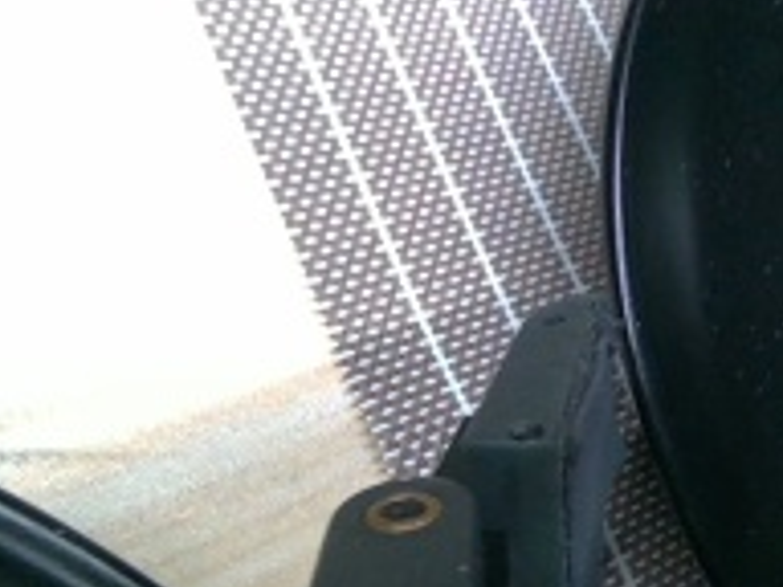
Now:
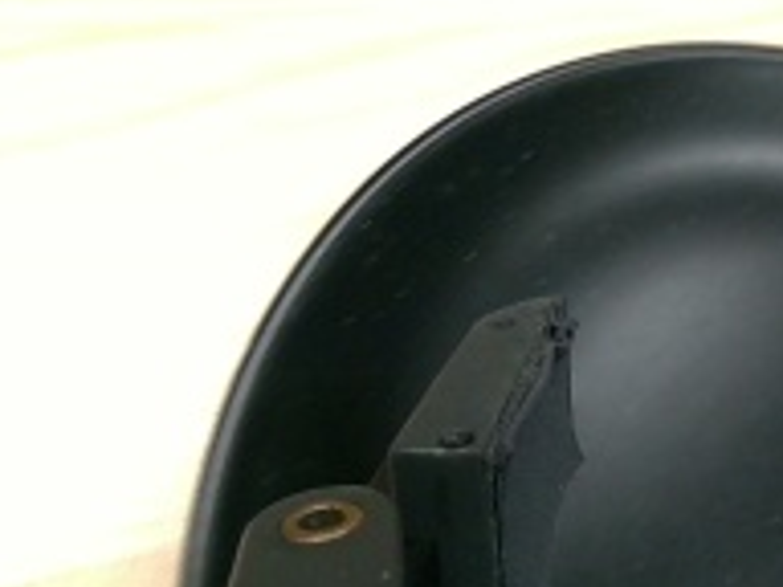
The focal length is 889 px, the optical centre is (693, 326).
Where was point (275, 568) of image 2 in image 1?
on the gripper
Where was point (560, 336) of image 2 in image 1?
on the gripper
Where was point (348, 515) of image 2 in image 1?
on the gripper
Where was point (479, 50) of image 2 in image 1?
out of view
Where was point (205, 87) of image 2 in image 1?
out of view
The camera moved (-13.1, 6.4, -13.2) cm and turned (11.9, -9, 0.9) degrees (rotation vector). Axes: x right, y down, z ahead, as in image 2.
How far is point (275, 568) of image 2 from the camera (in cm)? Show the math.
In image 1: it moves with the camera, so can't triangulate
Estimated depth: about 6.2 cm
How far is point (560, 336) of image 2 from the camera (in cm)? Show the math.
In image 1: it moves with the camera, so can't triangulate
Estimated depth: about 9.6 cm
